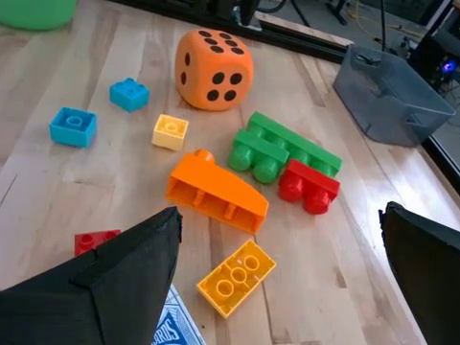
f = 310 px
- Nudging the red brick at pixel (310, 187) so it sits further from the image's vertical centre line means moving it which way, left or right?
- Right
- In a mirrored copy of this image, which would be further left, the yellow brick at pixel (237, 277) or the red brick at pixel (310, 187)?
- The red brick
